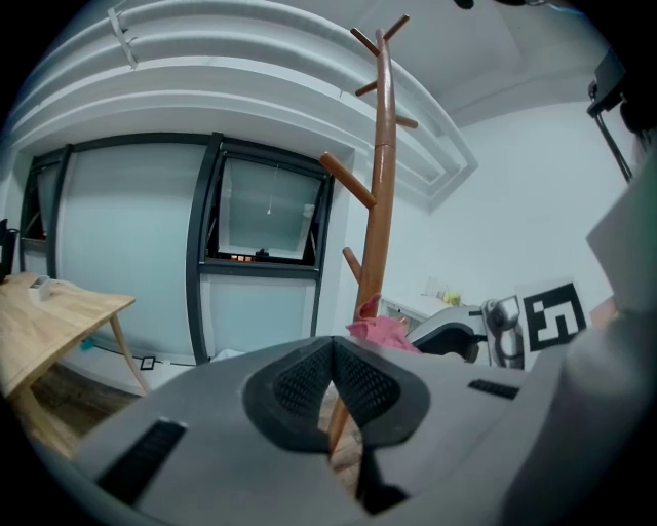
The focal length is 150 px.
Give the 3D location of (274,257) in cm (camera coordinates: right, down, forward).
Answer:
(-47.4, -5.2, 131.1)

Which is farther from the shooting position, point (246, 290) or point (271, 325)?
point (271, 325)

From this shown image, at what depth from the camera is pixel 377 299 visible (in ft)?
0.555

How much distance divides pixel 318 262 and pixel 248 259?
23.37 inches

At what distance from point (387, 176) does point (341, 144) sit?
93.5cm

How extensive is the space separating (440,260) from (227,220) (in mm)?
1872

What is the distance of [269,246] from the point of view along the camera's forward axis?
1276 millimetres

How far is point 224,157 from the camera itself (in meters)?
0.803

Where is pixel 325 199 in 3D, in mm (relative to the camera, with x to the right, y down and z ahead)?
(-20, -484, 1123)

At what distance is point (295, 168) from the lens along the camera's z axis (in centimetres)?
103.8

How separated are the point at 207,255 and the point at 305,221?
823mm

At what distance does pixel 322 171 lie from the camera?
1084 mm

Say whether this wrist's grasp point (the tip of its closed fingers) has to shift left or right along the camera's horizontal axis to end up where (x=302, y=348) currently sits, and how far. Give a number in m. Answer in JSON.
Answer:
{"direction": "left", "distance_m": 0.026}

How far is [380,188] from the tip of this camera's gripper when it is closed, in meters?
0.181

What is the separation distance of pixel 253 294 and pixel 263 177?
87.4 cm

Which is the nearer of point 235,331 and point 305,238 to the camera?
point 235,331

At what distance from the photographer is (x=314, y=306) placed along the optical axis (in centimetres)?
121.6

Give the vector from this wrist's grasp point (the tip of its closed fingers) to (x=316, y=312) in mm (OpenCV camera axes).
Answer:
(-103, 344, 1086)

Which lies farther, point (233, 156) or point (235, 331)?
point (235, 331)

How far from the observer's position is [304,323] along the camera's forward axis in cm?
123.7

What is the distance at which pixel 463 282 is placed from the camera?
1.047 meters

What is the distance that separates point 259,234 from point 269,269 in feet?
1.224

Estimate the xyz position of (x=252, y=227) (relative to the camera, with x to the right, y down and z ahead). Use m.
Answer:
(-0.620, -0.289, 1.157)

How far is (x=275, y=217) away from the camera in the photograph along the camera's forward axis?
1.193m

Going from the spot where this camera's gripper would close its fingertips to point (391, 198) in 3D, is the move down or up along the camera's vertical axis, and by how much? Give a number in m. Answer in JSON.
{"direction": "up", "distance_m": 0.140}
